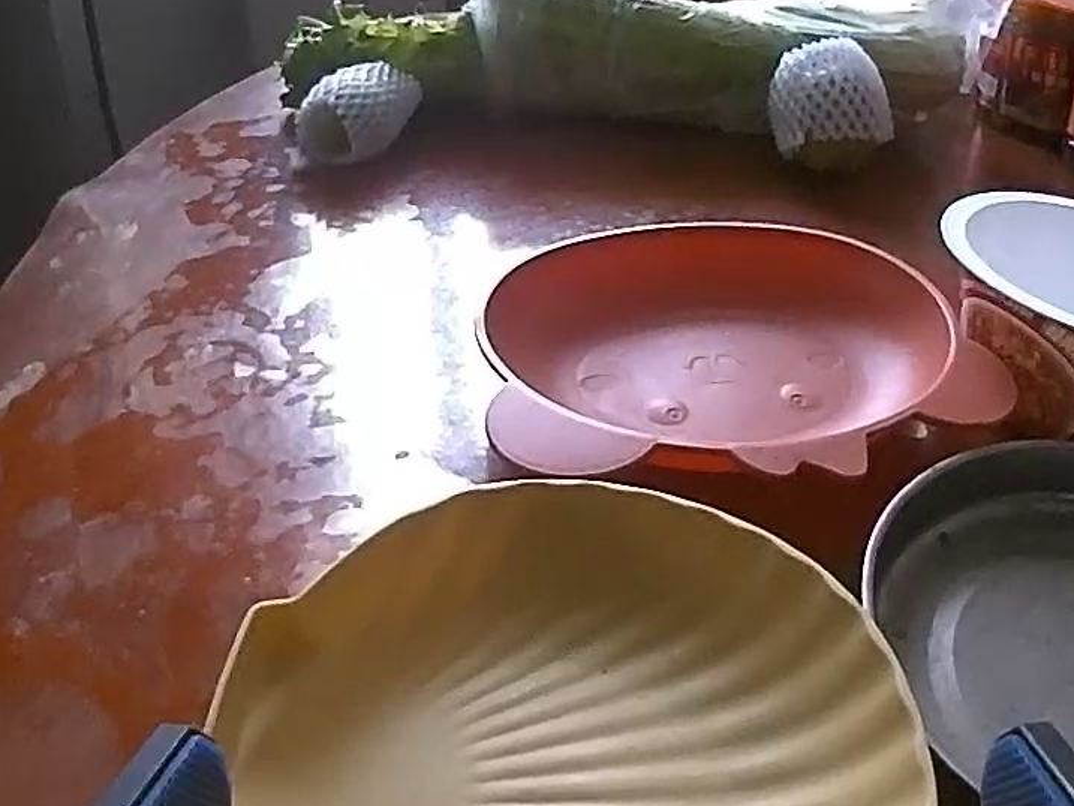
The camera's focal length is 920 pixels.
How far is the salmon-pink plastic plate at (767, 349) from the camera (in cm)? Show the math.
Physical size ≈ 15.9 cm
Edge pixels: (484, 349), (986, 349)
Size in pixels = 986 - 484 = 502 px
Depth = focal length · physical size / size in pixels = 920 · 15.9 / 502 = 29.1 cm
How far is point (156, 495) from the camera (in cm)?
26.1
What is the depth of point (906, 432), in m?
0.25
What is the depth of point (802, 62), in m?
0.42
